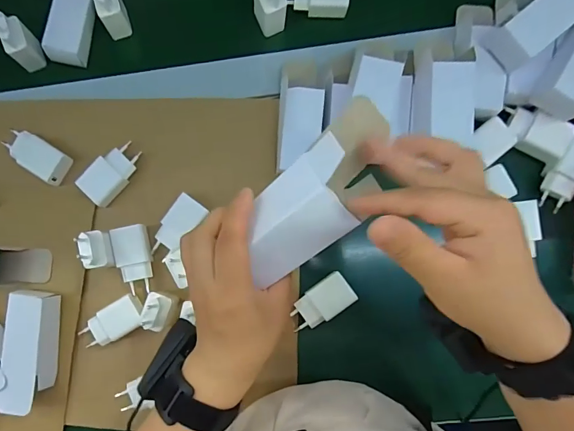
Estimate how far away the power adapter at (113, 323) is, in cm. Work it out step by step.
Opposite edges: (79, 333), (138, 299)
Real size ≈ 7.9 cm
Size in the image = √((138 − 79)² + (333 − 299)²) = 68 px
Focal length ≈ 390 px
Depth = focal length × real size / size in the image = 390 × 7.9 / 68 = 45.3 cm
